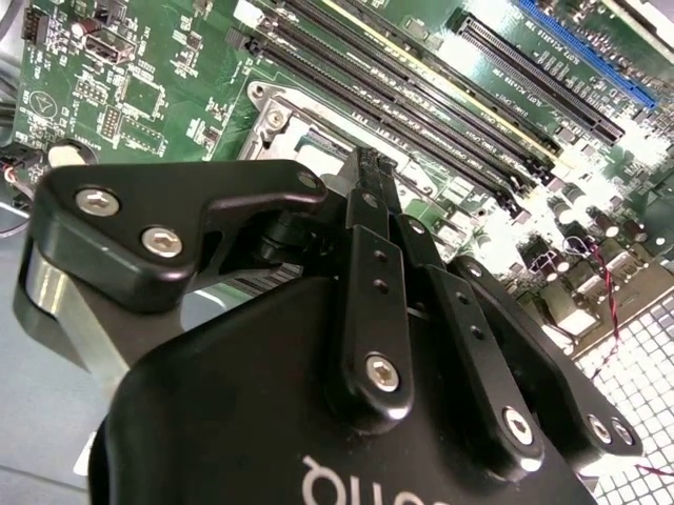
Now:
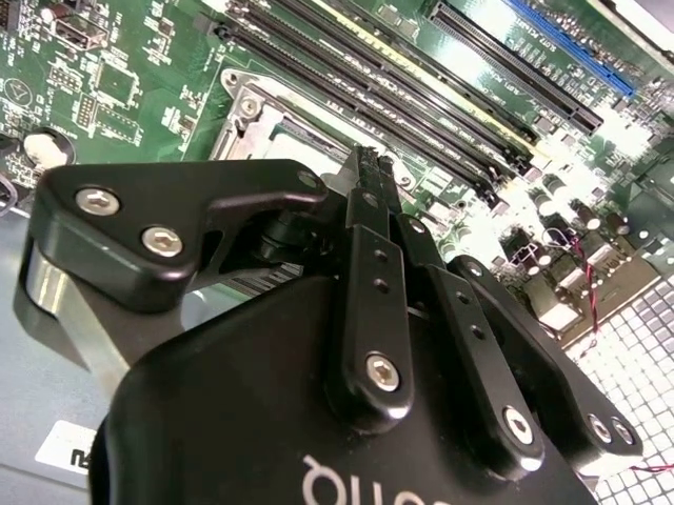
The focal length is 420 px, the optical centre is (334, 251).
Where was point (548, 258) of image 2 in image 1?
[566, 264]
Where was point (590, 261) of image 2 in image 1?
[608, 267]
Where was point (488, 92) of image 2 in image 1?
[511, 103]
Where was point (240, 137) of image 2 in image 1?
[266, 148]
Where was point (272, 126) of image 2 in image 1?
[297, 138]
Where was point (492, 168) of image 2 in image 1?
[513, 178]
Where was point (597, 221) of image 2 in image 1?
[616, 229]
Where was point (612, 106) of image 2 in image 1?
[632, 117]
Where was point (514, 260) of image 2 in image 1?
[533, 267]
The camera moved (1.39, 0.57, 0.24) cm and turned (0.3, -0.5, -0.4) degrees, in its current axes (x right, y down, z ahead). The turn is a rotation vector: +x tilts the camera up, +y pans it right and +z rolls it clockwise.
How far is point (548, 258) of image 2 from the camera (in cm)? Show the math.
Match in image 1: (566, 264)
Lens distortion: small
Without the rotation = (566, 264) rotated by (-0.3, 0.5, 0.4) degrees = (571, 268)
Parallax in x = 571 - 548 = 23 px
Pixels from centre = 571 - 334 = 237 px
Depth = (focal length × move right - pixels from centre × move ahead) / parallax = (420 × 1.39 - 237 × 0.24) / 23 = (583.8 - 56.88) / 23 = 526.92 / 23 = 22.9 cm
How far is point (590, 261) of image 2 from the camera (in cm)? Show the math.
Match in image 1: (608, 267)
Lens distortion: small
Without the rotation = (608, 267) rotated by (-0.3, 0.5, 0.4) degrees = (613, 271)
Parallax in x = 613 - 590 = 23 px
Pixels from centre = 613 - 334 = 279 px
Depth = (focal length × move right - pixels from centre × move ahead) / parallax = (420 × 1.39 - 279 × 0.24) / 23 = (583.8 - 66.96) / 23 = 516.84 / 23 = 22.5 cm
